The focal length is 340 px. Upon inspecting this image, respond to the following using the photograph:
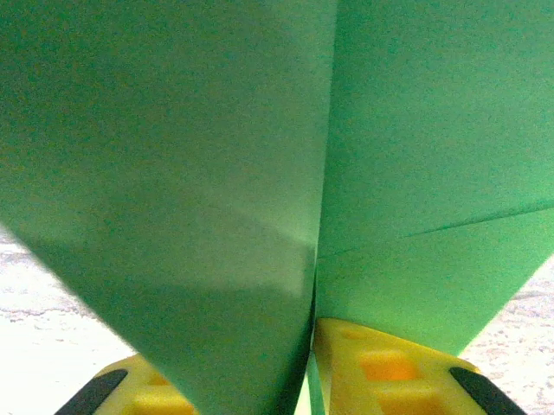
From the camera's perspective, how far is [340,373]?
64 millimetres

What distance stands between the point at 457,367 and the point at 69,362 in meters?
0.108

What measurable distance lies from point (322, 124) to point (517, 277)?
57 millimetres

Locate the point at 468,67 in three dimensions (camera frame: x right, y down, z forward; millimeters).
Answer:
(34, -26, 61)

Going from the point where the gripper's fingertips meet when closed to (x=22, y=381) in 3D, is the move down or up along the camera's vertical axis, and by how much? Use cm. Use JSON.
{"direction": "down", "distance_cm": 2.1}

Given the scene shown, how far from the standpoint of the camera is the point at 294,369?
7.8 cm

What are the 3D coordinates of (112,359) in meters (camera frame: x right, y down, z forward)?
(-0.051, 0.046, 0.102)

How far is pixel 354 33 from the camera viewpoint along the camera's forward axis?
0.199 feet

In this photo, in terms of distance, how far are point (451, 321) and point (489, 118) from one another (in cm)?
4.8

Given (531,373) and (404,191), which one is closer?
(404,191)

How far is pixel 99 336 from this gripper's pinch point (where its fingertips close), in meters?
0.055

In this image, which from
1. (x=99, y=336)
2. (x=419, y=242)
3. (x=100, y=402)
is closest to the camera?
(x=100, y=402)

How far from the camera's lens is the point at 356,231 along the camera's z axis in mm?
76

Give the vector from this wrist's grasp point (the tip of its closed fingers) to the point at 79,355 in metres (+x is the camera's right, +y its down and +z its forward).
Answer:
(-0.063, 0.010, 0.009)

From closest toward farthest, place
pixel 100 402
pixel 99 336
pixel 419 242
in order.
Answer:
pixel 100 402 → pixel 419 242 → pixel 99 336

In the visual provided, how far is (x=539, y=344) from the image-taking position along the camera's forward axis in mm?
88

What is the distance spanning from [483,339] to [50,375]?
5.09 inches

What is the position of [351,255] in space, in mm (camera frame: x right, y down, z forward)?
(16, 11, 77)

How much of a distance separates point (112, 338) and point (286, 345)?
0.059 metres

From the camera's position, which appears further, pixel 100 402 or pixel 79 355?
pixel 79 355

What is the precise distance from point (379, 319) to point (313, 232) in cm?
2.9

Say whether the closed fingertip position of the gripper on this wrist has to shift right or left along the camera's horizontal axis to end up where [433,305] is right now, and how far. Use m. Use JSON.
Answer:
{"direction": "right", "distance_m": 0.035}

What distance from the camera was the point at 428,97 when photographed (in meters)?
0.064

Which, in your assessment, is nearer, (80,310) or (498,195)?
(498,195)

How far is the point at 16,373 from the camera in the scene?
0.107 metres

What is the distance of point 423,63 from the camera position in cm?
6.2

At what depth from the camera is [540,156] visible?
67 mm
